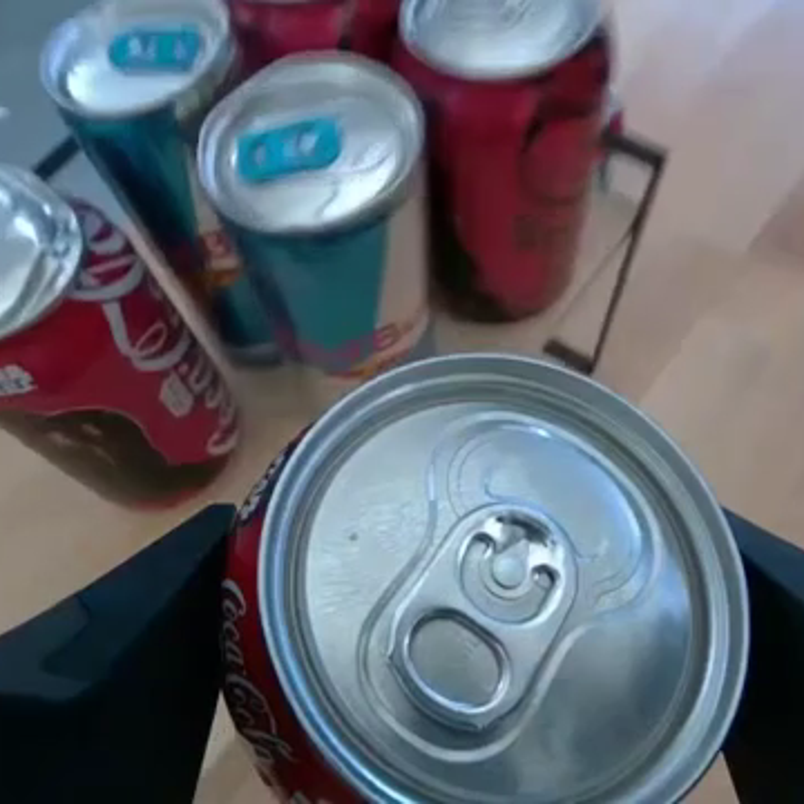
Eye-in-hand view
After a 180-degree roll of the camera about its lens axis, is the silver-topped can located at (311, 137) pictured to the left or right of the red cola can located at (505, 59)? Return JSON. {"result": "right"}
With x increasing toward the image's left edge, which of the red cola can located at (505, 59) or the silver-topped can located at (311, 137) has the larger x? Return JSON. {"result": "the silver-topped can"}
